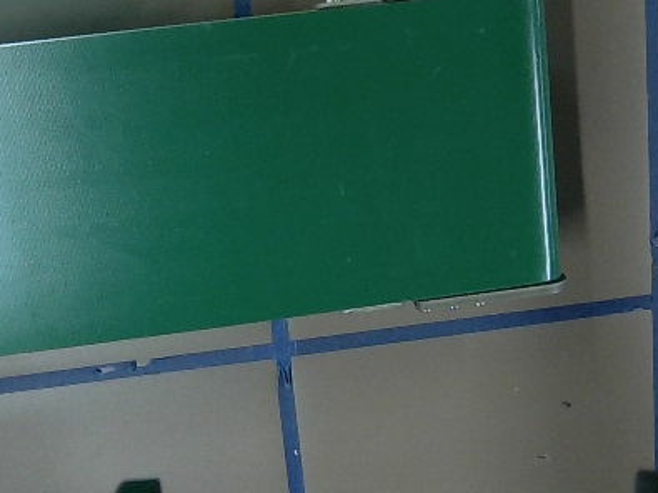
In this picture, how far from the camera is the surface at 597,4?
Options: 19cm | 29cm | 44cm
44cm

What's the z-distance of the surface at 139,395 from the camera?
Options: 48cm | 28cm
48cm

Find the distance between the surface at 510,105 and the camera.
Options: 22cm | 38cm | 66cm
38cm

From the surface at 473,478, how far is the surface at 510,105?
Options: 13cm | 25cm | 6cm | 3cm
25cm

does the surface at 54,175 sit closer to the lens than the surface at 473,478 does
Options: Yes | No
Yes

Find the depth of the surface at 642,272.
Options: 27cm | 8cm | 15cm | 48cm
48cm

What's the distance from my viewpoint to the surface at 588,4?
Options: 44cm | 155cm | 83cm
44cm

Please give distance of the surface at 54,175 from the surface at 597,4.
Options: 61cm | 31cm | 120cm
31cm

